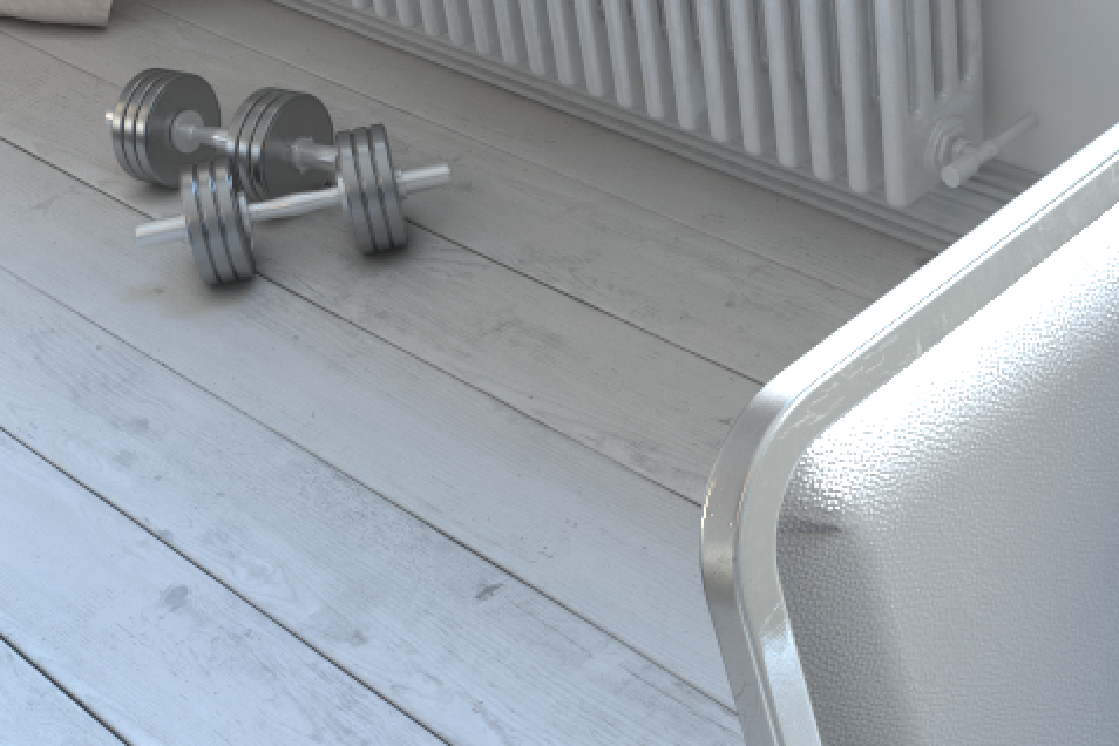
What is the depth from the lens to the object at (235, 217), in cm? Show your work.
Opposite edges: (135, 239), (450, 173)
Actual size across the view ≈ 33.1 cm
Size in pixels = √((450 - 135)² + (239 - 173)²) = 322 px
Focal length ≈ 2080 px
Depth = focal length × actual size / size in pixels = 2080 × 33.1 / 322 = 213.8 cm
